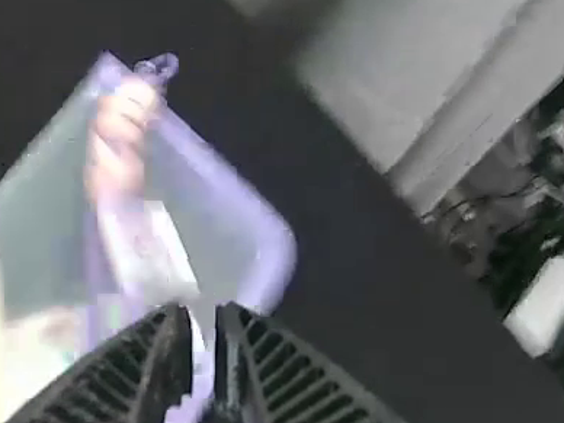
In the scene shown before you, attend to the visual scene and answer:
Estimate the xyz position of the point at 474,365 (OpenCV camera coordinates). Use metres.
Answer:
(0.110, 0.088, 0.383)

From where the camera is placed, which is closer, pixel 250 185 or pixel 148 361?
pixel 148 361

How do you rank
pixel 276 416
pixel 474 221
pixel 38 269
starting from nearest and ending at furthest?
1. pixel 276 416
2. pixel 38 269
3. pixel 474 221

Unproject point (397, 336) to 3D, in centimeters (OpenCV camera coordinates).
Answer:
(6.3, 6.9, 36.6)

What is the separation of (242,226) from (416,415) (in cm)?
13.7

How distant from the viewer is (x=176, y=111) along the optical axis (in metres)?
0.344

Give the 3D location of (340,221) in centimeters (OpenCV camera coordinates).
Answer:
(3.3, 0.6, 37.1)

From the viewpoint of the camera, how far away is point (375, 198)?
0.387m

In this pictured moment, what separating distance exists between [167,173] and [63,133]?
0.180ft

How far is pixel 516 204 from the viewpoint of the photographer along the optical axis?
54.41 inches

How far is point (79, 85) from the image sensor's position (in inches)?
12.78

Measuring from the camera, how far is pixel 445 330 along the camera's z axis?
381mm

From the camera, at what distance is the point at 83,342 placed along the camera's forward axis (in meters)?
0.293

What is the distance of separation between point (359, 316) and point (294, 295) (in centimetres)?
4.0

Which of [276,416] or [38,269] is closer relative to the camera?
[276,416]

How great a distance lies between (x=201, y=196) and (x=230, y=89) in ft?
0.217

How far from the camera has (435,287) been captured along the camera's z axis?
1.267 feet

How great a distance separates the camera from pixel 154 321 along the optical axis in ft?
0.408

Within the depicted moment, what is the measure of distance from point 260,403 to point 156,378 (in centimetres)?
1.9

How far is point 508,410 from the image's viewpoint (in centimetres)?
38.4

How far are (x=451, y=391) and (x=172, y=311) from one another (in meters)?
0.281

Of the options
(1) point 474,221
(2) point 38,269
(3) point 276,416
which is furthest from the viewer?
(1) point 474,221

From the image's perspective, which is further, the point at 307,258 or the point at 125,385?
the point at 307,258
